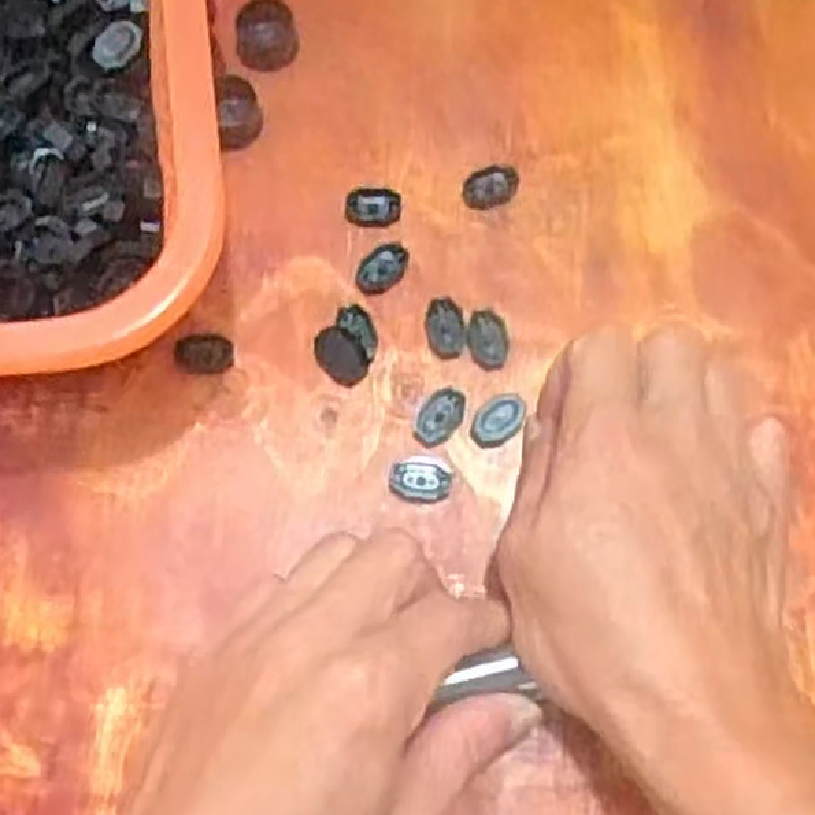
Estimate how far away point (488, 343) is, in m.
0.408
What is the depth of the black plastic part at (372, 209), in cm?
42.9
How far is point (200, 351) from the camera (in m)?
0.408
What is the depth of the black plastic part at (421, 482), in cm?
39.4
